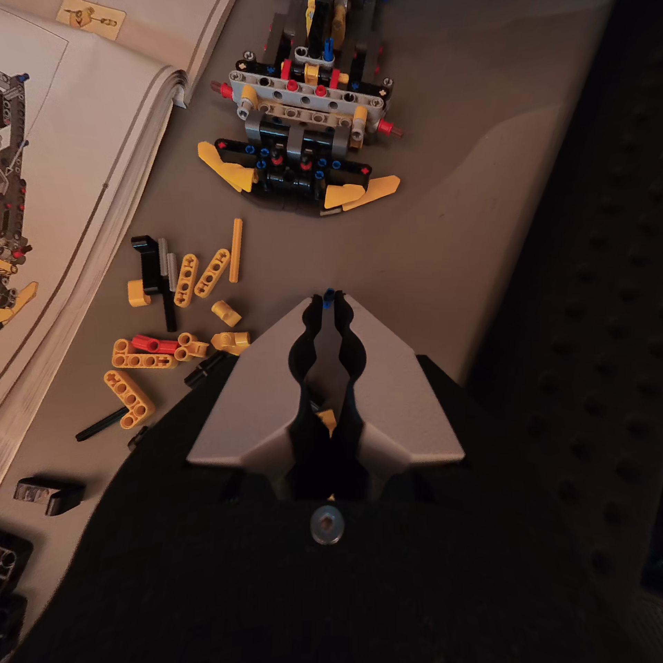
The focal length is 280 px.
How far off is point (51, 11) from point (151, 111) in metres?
0.117

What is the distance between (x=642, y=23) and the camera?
0.179 metres

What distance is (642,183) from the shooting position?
0.159 metres

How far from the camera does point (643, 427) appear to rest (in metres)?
0.137

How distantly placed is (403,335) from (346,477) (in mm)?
84

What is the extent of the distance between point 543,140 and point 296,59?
6.57 inches

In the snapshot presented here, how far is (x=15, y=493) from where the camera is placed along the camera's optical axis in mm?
138

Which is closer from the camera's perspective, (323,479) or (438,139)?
(323,479)

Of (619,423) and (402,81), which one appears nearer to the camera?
(619,423)

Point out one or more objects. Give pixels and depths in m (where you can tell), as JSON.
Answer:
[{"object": "partly built car chassis", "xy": [305, 122], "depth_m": 0.163}, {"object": "small blue pin", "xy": [328, 295]}, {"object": "open instruction book", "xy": [71, 150], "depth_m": 0.164}]

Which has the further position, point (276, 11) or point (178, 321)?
point (276, 11)

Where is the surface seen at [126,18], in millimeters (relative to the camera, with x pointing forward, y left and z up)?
(185, 136, 209)

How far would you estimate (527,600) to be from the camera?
0.136 feet

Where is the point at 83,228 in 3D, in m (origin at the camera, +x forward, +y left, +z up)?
(0.162, 0.144, 0.060)

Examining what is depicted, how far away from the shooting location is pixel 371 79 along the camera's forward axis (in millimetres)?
176

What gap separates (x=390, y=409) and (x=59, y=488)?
17.4 cm

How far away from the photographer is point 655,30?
177 mm

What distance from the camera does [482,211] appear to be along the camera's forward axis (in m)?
0.177
